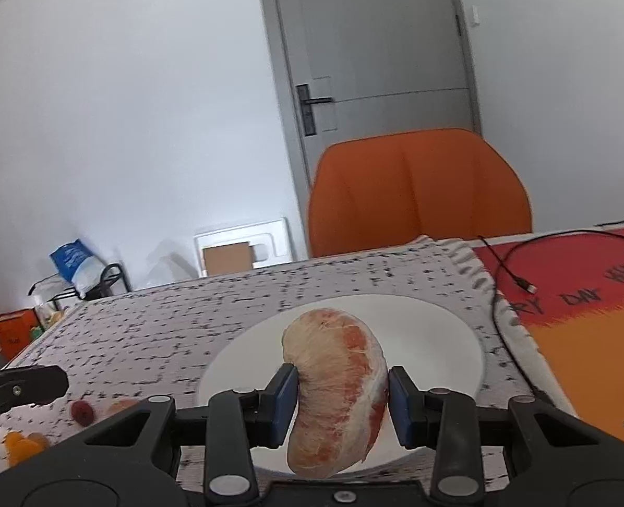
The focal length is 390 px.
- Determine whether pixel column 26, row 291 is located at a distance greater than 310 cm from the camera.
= No.
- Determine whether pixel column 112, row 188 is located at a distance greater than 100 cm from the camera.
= Yes.
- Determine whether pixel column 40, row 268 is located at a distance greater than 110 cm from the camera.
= Yes.
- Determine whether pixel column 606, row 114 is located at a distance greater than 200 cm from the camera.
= No.
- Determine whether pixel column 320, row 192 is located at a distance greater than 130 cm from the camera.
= No.
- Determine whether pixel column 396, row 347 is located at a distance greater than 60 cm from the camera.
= No.
